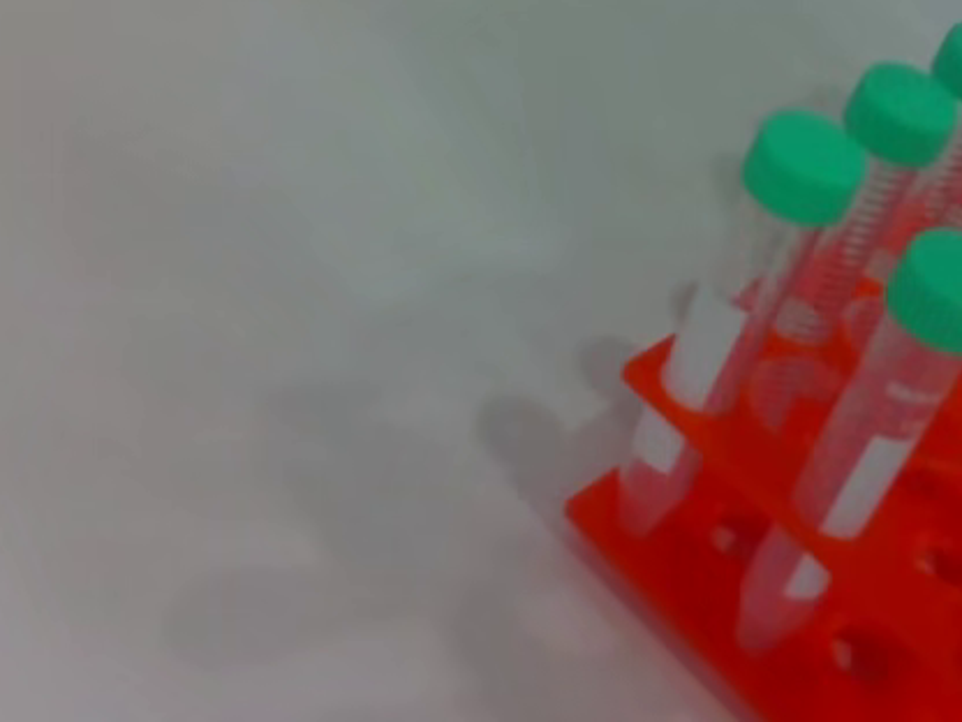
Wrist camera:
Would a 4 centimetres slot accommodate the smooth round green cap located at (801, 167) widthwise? yes
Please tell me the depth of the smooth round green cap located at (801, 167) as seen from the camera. approximately 23.9 centimetres
